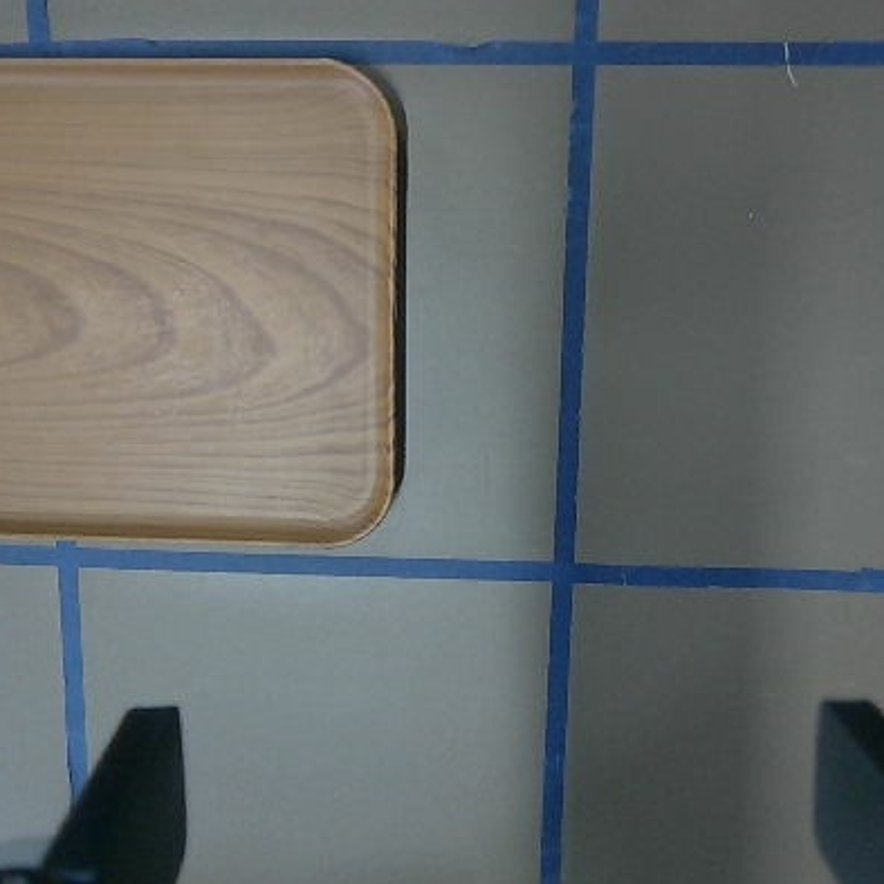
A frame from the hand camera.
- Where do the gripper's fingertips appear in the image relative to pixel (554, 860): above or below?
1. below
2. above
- 2. above
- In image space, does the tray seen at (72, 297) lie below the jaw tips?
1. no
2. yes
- 1. no
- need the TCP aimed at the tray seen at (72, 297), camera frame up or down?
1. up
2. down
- 1. up
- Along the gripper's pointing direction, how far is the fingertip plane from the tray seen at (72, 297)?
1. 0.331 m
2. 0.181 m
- 1. 0.331 m
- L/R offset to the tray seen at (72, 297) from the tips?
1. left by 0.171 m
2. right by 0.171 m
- 1. left by 0.171 m
